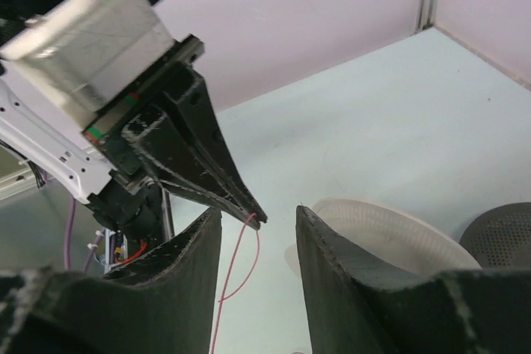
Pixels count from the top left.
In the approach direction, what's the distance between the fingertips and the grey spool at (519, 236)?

105 mm

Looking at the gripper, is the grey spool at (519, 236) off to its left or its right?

right

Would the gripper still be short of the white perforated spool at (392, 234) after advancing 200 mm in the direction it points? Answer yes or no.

no

